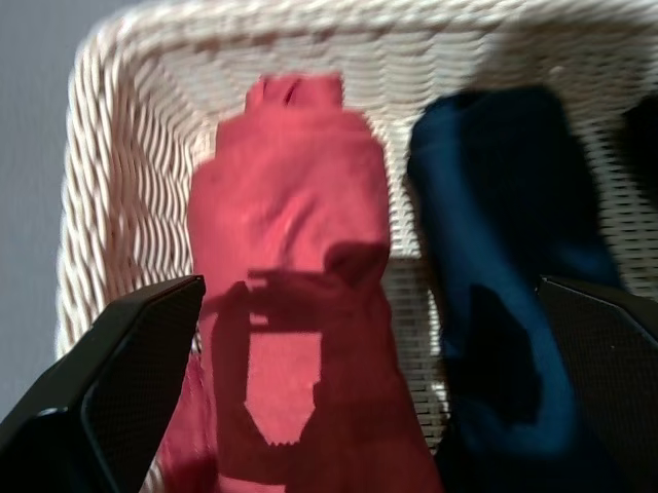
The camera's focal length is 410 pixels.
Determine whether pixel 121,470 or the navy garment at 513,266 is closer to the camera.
pixel 121,470
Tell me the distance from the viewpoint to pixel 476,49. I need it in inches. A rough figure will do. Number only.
7
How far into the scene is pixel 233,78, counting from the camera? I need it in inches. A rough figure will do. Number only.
7
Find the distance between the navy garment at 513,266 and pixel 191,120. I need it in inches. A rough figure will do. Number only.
7
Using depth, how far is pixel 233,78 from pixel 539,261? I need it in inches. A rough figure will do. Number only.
6
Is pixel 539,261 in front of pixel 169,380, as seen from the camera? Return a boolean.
False
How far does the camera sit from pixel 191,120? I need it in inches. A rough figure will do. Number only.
8
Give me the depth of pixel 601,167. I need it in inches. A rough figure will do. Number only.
9
